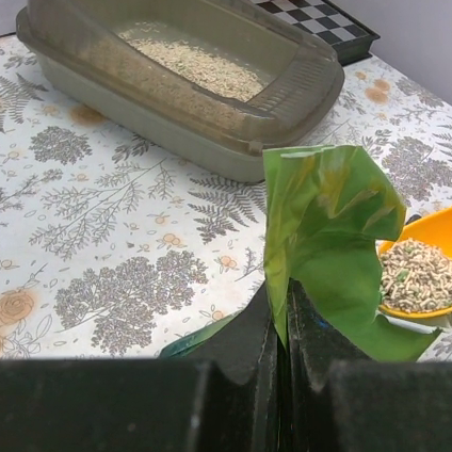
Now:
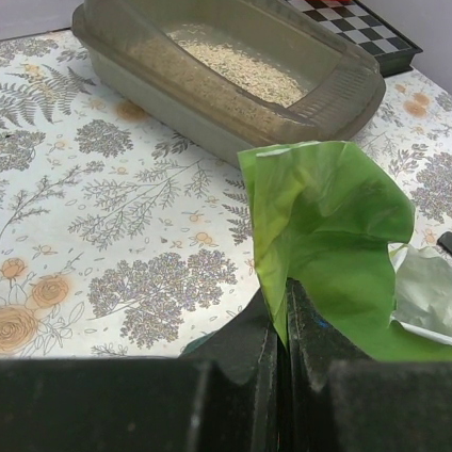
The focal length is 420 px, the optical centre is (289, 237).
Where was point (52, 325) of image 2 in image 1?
[19, 341]
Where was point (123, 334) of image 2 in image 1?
[94, 343]
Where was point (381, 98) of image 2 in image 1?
[340, 86]
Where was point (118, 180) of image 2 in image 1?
[79, 187]
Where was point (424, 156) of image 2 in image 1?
[388, 141]
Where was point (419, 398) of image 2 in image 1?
on the gripper
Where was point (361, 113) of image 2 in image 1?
[321, 103]
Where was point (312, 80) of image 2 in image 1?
[272, 72]
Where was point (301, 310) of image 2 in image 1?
on the gripper
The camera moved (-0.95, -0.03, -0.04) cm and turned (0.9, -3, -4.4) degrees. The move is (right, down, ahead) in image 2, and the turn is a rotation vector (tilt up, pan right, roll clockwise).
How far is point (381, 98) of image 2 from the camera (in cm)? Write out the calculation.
Match in image 1: (340, 86)
Lens distortion: small
Without the rotation = (340, 86) rotated by (-0.9, 3, 4.4) degrees = (373, 97)
Disparity in x = 373 - 381 = -8 px, too small to triangulate
Estimated depth ~ 53.3 cm
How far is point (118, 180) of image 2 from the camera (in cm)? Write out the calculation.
Match in image 1: (79, 187)
Lens distortion: small
Without the rotation = (79, 187) rotated by (-0.9, 3, 4.4) degrees = (110, 180)
Disparity in x = 110 - 118 = -8 px, too small to triangulate
Estimated depth ~ 43.6 cm
